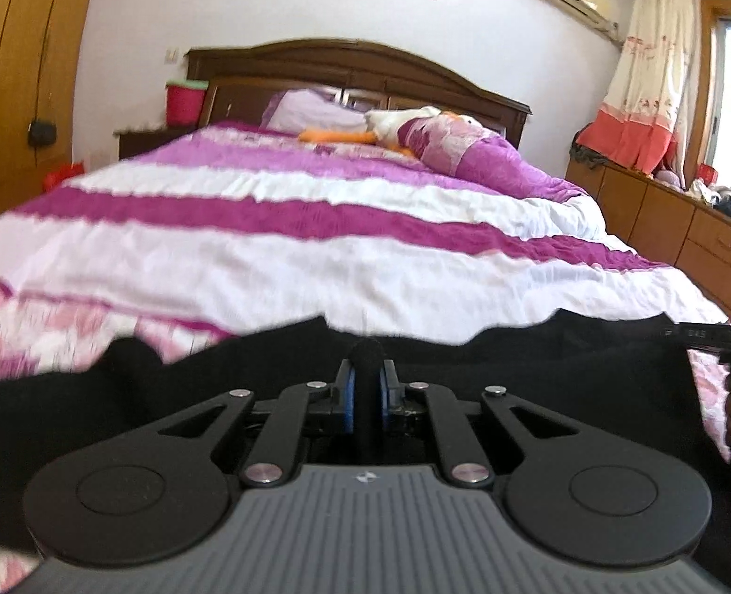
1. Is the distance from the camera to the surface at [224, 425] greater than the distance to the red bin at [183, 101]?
No.
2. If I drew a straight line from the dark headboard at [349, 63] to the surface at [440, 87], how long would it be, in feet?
1.8 ft.
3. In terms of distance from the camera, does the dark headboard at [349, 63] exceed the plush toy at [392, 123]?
Yes.
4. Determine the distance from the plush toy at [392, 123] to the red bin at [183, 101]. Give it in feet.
3.8 ft.
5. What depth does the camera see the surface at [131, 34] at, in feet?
4.4 ft.
